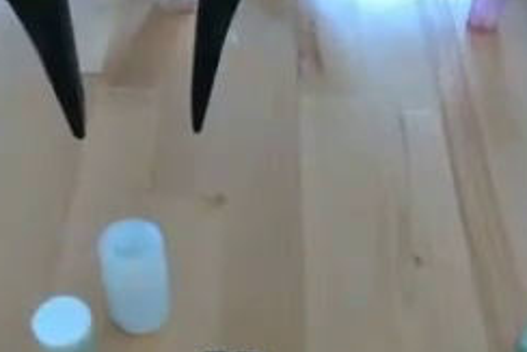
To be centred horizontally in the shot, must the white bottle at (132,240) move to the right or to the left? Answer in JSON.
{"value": "right"}
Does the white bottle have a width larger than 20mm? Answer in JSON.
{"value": true}
